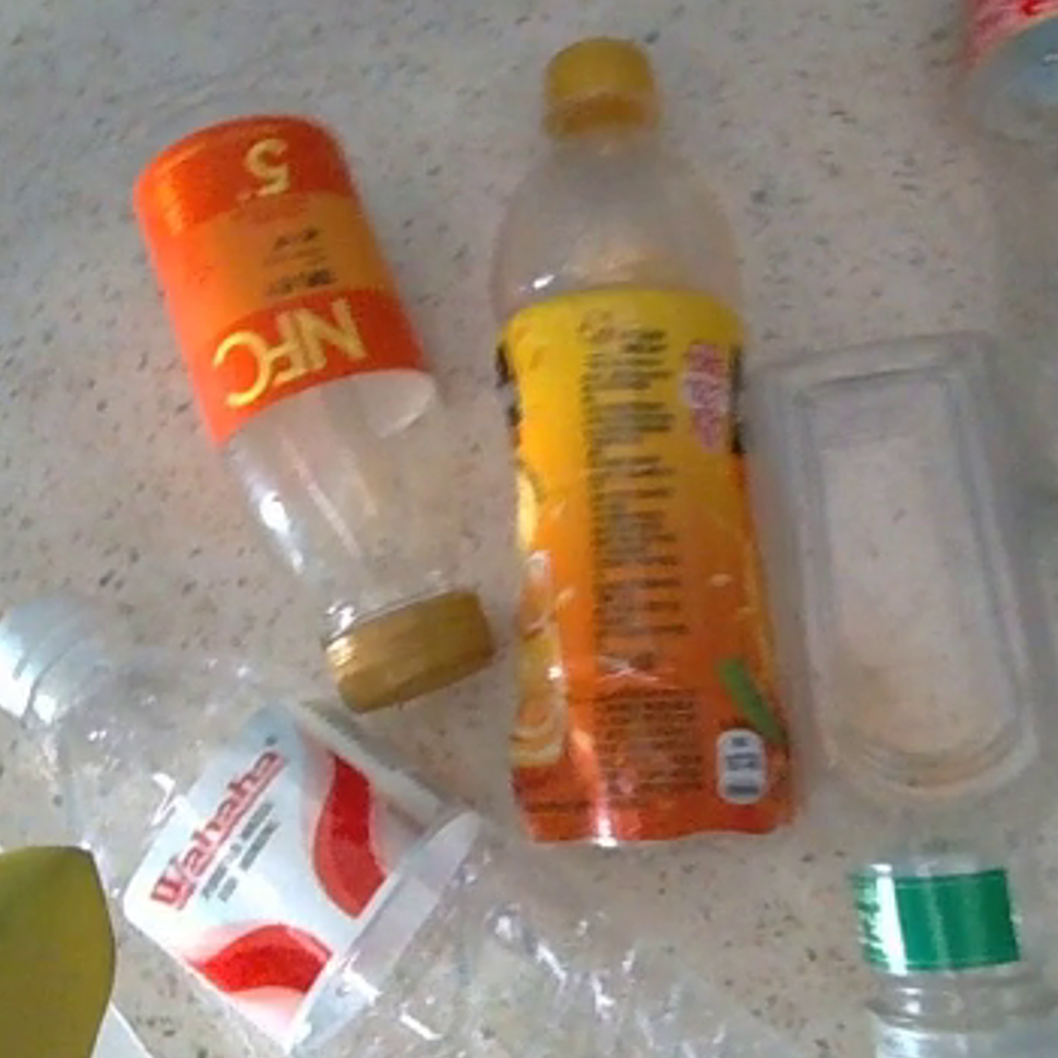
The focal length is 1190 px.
(1) After mirroring the image horizontally, which of the two has the larger x coordinate, the yellow-capped bottle at x=645, y=739 or the Wahaha bottle at x=424, y=968?
Solution: the Wahaha bottle
(2) Which side of the Wahaha bottle at x=424, y=968, left or right in the camera view, faces away from the yellow-capped bottle at x=645, y=739?
Solution: left
